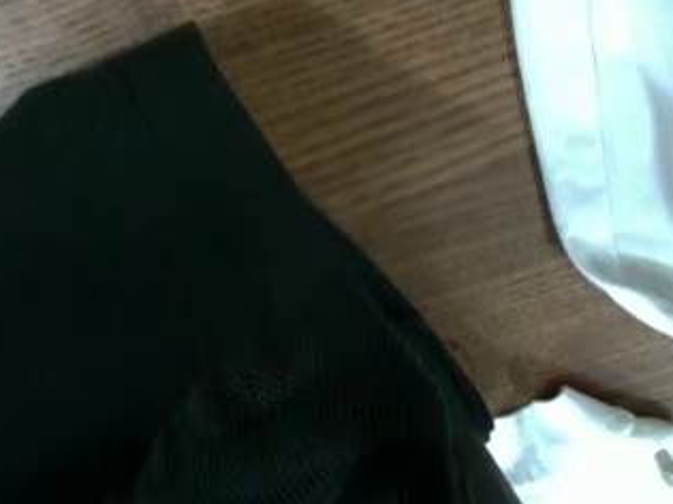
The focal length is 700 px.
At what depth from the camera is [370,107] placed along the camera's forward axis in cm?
15.6

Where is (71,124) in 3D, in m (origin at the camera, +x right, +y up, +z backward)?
(-0.056, 0.027, -0.155)

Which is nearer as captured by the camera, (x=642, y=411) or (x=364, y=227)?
(x=364, y=227)

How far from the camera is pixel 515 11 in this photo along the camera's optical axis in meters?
0.144

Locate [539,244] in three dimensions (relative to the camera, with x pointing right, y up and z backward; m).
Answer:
(0.052, 0.002, -0.171)

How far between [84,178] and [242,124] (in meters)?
0.036

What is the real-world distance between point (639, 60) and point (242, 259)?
9.9 centimetres

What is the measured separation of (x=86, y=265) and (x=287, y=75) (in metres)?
0.061

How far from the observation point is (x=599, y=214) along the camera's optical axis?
163 millimetres

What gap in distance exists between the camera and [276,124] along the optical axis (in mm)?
159

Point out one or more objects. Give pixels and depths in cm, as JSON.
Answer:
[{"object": "black cloth", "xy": [69, 336], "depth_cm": 16.4}]

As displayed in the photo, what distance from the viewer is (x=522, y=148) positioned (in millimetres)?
160

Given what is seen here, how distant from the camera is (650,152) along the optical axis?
6.12 inches

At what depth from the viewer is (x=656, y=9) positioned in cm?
13.9

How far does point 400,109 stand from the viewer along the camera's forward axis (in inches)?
6.16

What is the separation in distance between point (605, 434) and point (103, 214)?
0.140 metres
